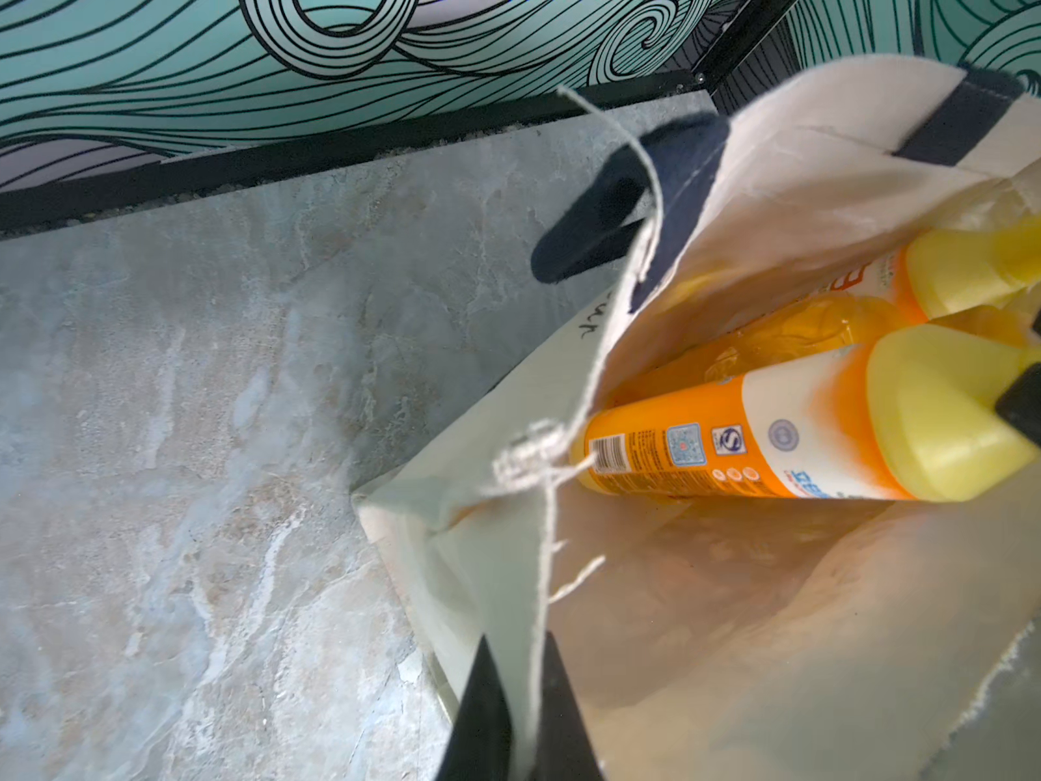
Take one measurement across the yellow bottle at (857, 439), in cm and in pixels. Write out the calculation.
True span: about 5.3 cm
Edges: (857, 497), (858, 345)
Apparent span = sqrt((858 - 857)^2 + (497 - 345)^2) = 152 px
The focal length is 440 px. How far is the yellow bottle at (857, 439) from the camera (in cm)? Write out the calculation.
Distance = focal length * true span / apparent span = 440 * 5.3 / 152 = 15.3 cm
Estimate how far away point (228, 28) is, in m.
0.26
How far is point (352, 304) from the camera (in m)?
0.30
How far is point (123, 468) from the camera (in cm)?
23.8
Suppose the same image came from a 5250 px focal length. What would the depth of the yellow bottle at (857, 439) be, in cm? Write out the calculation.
Distance = focal length * true span / apparent span = 5250 * 5.3 / 152 = 183.1 cm
